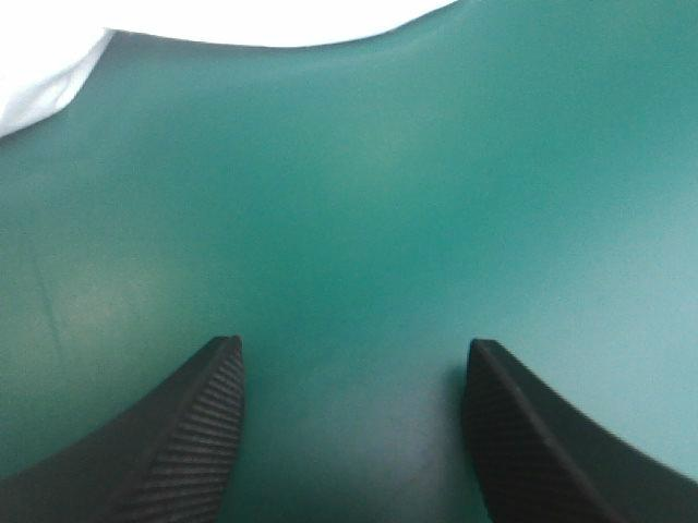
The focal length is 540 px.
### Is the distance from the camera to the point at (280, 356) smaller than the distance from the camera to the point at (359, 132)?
yes

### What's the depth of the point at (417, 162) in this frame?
Around 15.2 centimeters.

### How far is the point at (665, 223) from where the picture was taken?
Close to 14.3 centimeters.

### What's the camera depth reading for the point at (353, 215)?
Approximately 14.6 centimeters.

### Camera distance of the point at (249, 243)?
14.3 centimeters, roughly.

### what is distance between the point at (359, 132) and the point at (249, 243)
4.6 centimeters or so.

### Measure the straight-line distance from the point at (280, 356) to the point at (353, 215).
4.2 centimeters or so.

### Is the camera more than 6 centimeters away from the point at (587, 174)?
yes

